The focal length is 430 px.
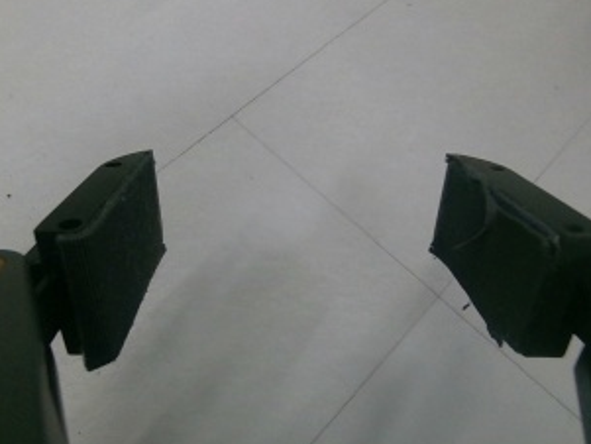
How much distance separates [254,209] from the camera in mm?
139

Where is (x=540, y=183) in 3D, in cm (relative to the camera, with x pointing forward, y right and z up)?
(14.8, 8.3, 1.3)

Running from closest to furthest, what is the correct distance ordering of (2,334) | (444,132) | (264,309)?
(2,334) < (264,309) < (444,132)

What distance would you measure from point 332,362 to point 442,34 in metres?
0.136

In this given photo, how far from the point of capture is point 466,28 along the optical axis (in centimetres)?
17.6

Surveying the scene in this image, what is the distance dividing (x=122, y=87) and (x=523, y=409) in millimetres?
167

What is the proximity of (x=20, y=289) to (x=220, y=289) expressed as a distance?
0.064 meters

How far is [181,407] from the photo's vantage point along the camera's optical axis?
11.3 cm

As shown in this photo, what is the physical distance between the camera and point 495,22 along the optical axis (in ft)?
0.586

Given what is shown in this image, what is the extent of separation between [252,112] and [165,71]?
39mm

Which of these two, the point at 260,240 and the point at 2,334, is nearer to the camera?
the point at 2,334

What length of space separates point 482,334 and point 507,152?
0.066m

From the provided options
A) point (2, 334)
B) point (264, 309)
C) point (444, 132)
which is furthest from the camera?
point (444, 132)

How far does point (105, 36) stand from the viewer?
0.166 m

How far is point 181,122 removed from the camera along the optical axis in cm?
15.1

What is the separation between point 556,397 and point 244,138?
12.3 centimetres

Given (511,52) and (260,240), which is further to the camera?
(511,52)

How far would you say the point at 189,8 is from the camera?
0.573ft

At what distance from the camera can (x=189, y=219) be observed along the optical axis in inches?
5.35

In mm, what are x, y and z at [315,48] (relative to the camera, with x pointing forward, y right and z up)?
(169, 8, 69)

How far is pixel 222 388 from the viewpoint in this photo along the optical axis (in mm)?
116

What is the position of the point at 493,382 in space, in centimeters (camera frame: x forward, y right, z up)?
(12.1, 5.5, -4.5)
